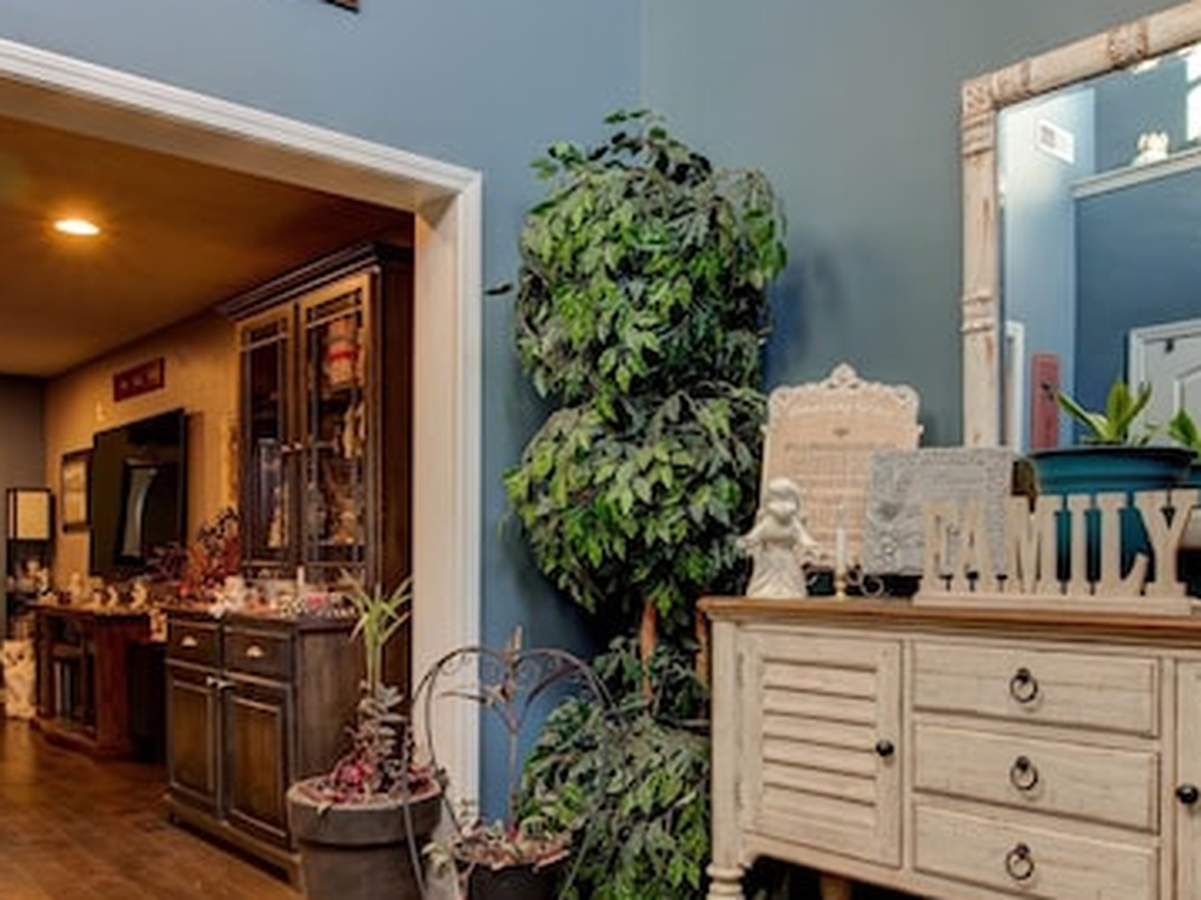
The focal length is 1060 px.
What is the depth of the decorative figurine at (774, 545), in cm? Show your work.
Edges: (778, 477), (778, 599)
Actual size ≈ 26.3 cm
Size in pixels = 599 - 477 = 122 px
Depth = focal length × actual size / size in pixels = 1060 × 26.3 / 122 = 228.5 cm
